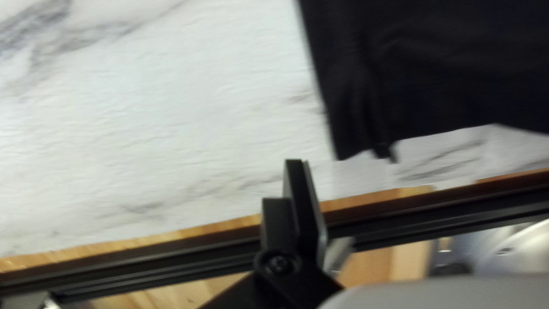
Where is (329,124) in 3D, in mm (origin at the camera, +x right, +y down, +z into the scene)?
(26, -14, 230)

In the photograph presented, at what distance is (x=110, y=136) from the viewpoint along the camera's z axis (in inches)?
8.50

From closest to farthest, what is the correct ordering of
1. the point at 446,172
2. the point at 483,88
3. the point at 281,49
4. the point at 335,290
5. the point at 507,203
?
1. the point at 335,290
2. the point at 281,49
3. the point at 483,88
4. the point at 446,172
5. the point at 507,203

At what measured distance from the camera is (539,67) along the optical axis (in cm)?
21.8

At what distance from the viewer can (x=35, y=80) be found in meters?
0.188

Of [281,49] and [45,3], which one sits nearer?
[45,3]

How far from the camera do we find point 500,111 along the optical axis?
0.782 ft

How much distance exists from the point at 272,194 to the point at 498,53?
0.127 metres

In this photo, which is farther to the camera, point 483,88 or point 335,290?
point 483,88

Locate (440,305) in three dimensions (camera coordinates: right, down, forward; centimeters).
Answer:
(2.6, 2.4, 7.7)

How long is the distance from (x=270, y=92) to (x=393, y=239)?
134mm

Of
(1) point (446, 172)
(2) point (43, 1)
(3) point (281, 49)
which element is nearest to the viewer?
(2) point (43, 1)

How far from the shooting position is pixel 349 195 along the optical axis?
0.900 ft

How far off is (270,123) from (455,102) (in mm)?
88

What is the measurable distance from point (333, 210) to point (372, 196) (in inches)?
0.95

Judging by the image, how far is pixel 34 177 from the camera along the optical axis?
0.744 ft

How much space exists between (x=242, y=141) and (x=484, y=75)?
0.113 m

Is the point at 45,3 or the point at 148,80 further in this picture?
the point at 148,80

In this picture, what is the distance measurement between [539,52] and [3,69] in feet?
0.726

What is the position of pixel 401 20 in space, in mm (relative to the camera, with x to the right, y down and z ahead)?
(50, -53, 195)

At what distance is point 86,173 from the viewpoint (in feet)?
0.756

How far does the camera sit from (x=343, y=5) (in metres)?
0.187

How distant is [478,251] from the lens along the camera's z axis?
0.340 m
